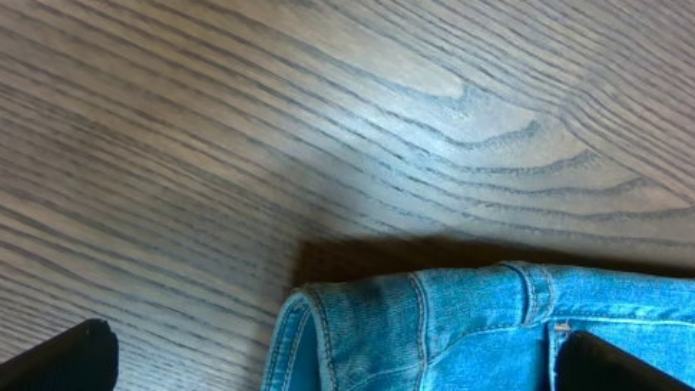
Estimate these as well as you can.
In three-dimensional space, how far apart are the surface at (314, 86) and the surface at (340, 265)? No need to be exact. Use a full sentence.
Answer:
The segment joining the surface at (314, 86) and the surface at (340, 265) has a length of 8 cm.
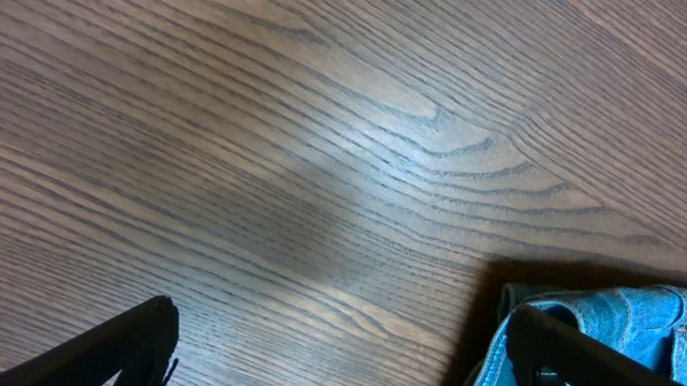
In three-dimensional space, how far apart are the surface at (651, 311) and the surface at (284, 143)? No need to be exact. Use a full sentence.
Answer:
The segment joining the surface at (651, 311) and the surface at (284, 143) has a length of 24 cm.
